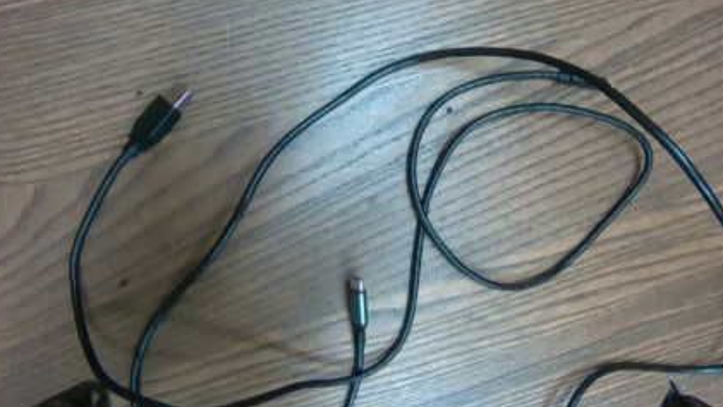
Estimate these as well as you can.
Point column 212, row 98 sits 31.8 cm from the camera.
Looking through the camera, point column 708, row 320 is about 36.1 cm away.
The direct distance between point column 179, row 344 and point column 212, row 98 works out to 14.2 cm.
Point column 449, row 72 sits 33.1 cm from the camera.
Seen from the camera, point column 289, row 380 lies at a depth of 33.4 cm.
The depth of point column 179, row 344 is 32.6 cm.
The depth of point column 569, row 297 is 34.9 cm.
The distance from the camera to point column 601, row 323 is 35.3 cm.
